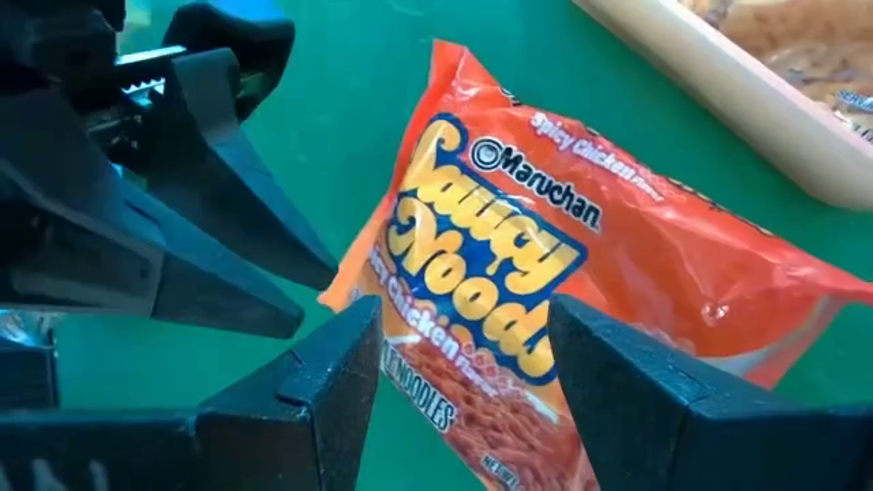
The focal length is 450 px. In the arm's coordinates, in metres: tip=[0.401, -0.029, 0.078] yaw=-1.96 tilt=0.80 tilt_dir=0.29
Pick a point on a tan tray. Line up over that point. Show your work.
Tan tray: pixel (813, 149)
Going straight down, the gripper lands at: (523, 326)
Gap right in the image ~ 0.079 m
Gap up in the image ~ 0.049 m
Image right, in the arm's axes = (cos(yaw), sin(yaw)) = (cos(-1.96), sin(-1.96)) = (-0.379, -0.925)
Image up, in the arm's axes = (-sin(yaw), cos(yaw)) = (0.925, -0.379)
Move = gap right * image right + gap up * image up = 0.079 * (-0.379, -0.925) + 0.049 * (0.925, -0.379) = (0.015, -0.092) m
Target = tip + move = (0.401, -0.029) + (0.015, -0.092) = (0.416, -0.121) m
Distance to move = sqrt(0.015**2 + (-0.092)**2) = 0.093 m
Lined up already (within 0.02 m)? 0.093 >= 0.02, so no
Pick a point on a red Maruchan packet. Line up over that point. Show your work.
Red Maruchan packet: pixel (525, 216)
Going straight down, the gripper lands at: (523, 326)
Gap right in the image ~ 0.003 m
Gap up in the image ~ 0.034 m
Image right, in the arm's axes = (cos(yaw), sin(yaw)) = (cos(-1.96), sin(-1.96)) = (-0.379, -0.925)
Image up, in the arm's axes = (-sin(yaw), cos(yaw)) = (0.925, -0.379)
Move = gap right * image right + gap up * image up = 0.003 * (-0.379, -0.925) + 0.034 * (0.925, -0.379) = (0.030, -0.016) m
Target = tip + move = (0.401, -0.029) + (0.030, -0.016) = (0.431, -0.045) m
Distance to move = sqrt(0.030**2 + (-0.016)**2) = 0.034 m
Lined up already (within 0.02 m)? 0.034 >= 0.02, so no
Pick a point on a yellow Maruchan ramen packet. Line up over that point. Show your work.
Yellow Maruchan ramen packet: pixel (808, 36)
Going straight down, the gripper lands at: (523, 326)
Gap right in the image ~ 0.088 m
Gap up in the image ~ 0.094 m
Image right, in the arm's axes = (cos(yaw), sin(yaw)) = (cos(-1.96), sin(-1.96)) = (-0.379, -0.925)
Image up, in the arm's axes = (-sin(yaw), cos(yaw)) = (0.925, -0.379)
Move = gap right * image right + gap up * image up = 0.088 * (-0.379, -0.925) + 0.094 * (0.925, -0.379) = (0.054, -0.117) m
Target = tip + move = (0.401, -0.029) + (0.054, -0.117) = (0.455, -0.146) m
Distance to move = sqrt(0.054**2 + (-0.117)**2) = 0.129 m
Lined up already (within 0.02 m)? 0.129 >= 0.02, so no
